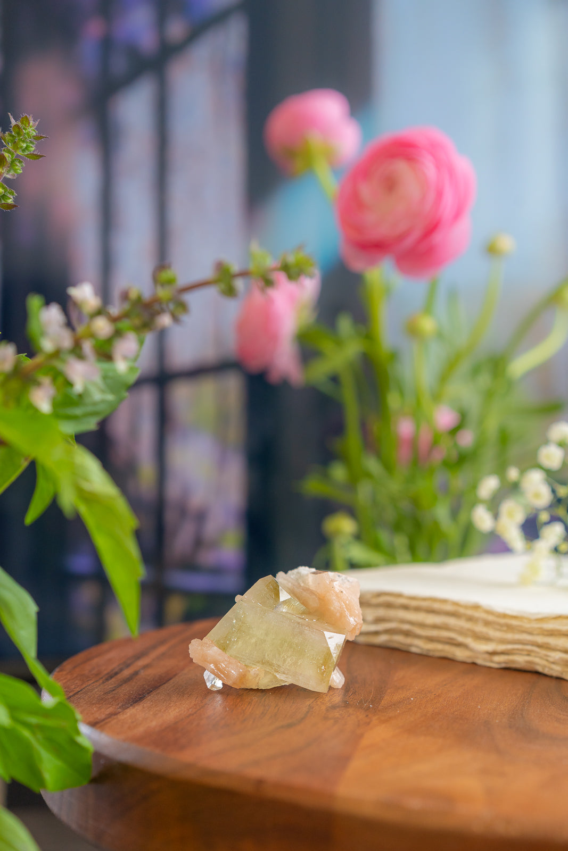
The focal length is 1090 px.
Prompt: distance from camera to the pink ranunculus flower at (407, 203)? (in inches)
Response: 21.8 inches

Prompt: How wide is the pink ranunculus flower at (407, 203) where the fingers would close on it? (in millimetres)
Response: 71 millimetres

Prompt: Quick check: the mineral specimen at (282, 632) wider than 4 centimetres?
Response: yep

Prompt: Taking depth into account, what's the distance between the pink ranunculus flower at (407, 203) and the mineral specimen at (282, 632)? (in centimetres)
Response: 28.6 centimetres

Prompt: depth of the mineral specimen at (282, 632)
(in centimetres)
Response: 34.0 centimetres

